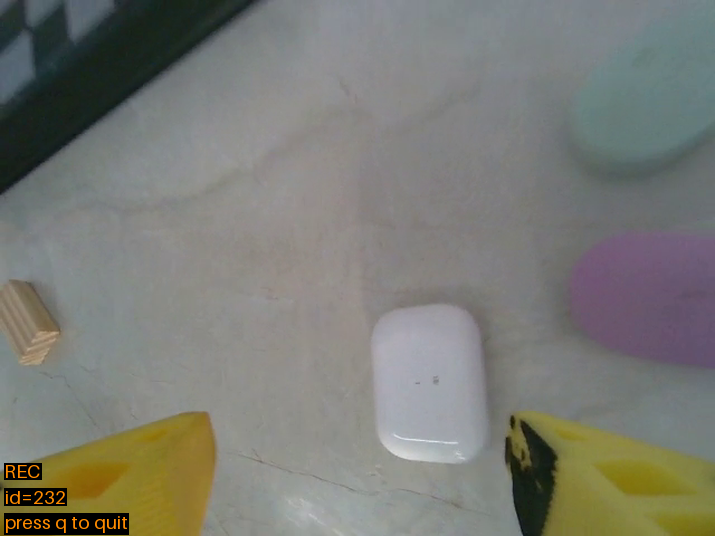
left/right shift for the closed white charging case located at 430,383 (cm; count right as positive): +2.8
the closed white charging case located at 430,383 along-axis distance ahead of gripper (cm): 6.4
